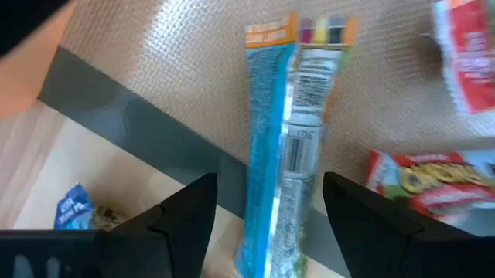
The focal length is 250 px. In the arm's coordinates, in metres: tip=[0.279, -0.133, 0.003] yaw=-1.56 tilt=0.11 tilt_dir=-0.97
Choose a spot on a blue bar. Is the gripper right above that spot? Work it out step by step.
Blue bar: pixel (286, 147)
Spot straight below the gripper: (272, 185)
Offset right in the image ≈ 0.004 m
Offset up in the image ≈ 0.020 m
Image right, in the arm's axes = (cos(yaw), sin(yaw)) = (cos(-1.56), sin(-1.56)) = (0.011, -1.000)
Image up, in the arm's axes = (-sin(yaw), cos(yaw)) = (1.000, 0.011)
Move = offset right × image right + offset up × image up = 0.004 × (0.011, -1.000) + 0.020 × (1.000, 0.011) = (0.020, -0.004) m
Target = tip + move = (0.279, -0.133) + (0.020, -0.004) = (0.299, -0.137) m
Distance to move = √(0.020² + (-0.004)²) = 0.02040 m
Lined up (within 0.02 m)? 0.02040 ≥ 0.02, so no
